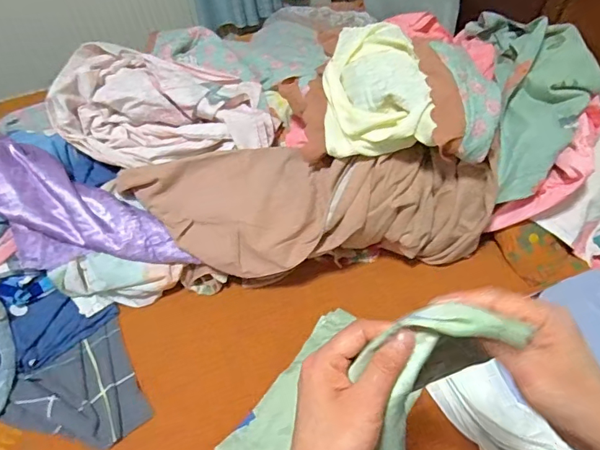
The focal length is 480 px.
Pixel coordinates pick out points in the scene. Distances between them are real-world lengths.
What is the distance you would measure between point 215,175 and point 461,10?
36.88 inches

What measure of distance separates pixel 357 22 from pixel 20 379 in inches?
52.68

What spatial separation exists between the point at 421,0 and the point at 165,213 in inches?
38.03

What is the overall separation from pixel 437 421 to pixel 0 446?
786 millimetres

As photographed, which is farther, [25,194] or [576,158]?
[25,194]

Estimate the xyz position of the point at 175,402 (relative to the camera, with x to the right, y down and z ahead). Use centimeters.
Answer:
(-23.4, 33.3, 89.6)

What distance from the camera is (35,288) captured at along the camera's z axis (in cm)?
99.2

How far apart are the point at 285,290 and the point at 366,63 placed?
49.4 cm

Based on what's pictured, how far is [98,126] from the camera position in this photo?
1.027 metres

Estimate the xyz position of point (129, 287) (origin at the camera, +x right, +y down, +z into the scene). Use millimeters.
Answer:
(-363, 132, 1016)

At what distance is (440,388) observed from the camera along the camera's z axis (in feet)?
2.801

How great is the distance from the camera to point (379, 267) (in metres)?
1.052

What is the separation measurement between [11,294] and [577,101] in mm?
1160

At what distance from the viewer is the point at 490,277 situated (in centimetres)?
99.1

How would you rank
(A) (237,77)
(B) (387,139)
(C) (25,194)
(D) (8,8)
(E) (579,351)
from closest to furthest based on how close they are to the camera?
(E) (579,351) < (B) (387,139) < (C) (25,194) < (A) (237,77) < (D) (8,8)

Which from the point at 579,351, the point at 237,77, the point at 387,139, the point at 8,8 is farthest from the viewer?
the point at 8,8

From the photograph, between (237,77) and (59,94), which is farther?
(237,77)

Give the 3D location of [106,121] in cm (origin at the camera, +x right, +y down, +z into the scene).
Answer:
(-41.6, -22.4, 103.1)

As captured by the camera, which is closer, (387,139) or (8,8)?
(387,139)

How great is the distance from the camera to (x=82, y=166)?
41.16 inches

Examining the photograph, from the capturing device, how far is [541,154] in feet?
2.882

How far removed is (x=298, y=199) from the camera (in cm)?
96.7

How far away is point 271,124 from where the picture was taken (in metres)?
1.040
